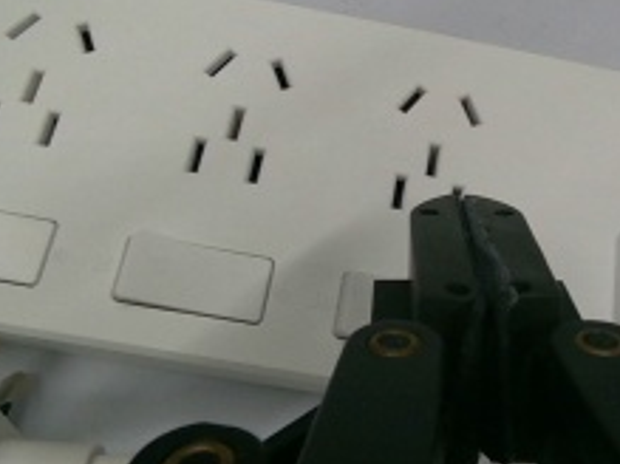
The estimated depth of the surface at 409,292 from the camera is 9 cm.
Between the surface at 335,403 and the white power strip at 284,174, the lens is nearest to the surface at 335,403.
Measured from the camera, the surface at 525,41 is 17 cm away.
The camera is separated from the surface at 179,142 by 14 cm.
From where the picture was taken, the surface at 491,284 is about 8 cm away.
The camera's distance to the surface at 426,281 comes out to 8 cm.
